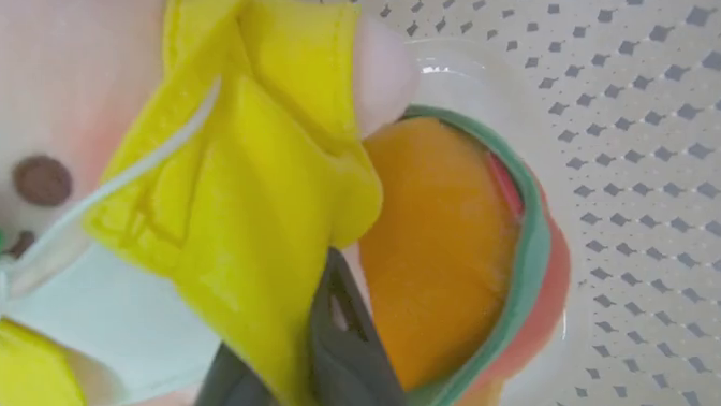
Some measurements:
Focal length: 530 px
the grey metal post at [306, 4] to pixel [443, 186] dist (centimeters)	not in this picture
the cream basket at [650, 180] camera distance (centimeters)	20.3
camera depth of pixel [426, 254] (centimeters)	12.3
